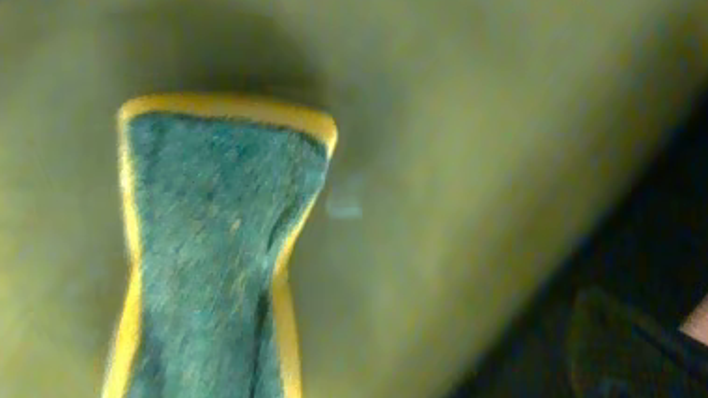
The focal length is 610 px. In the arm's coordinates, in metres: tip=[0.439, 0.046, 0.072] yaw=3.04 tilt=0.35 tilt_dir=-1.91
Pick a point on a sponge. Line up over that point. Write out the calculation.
Sponge: pixel (225, 156)
Spot straight below the gripper: (253, 229)
Gap right in the image ≈ -0.007 m
Gap up in the image ≈ 0.018 m
Image right, in the arm's axes = (cos(yaw), sin(yaw)) = (cos(3.04), sin(3.04)) = (-0.995, 0.101)
Image up, in the arm's axes = (-sin(yaw), cos(yaw)) = (-0.101, -0.995)
Move = gap right × image right + gap up × image up = -0.007 × (-0.995, 0.101) + 0.018 × (-0.101, -0.995) = (0.005, -0.019) m
Goal = tip + move = (0.439, 0.046) + (0.005, -0.019) = (0.444, 0.027) m
Distance to move = √(0.005² + (-0.019)²) = 0.01965 m
Lined up before moving (within 0.02 m)? 0.01965 < 0.02, so yes
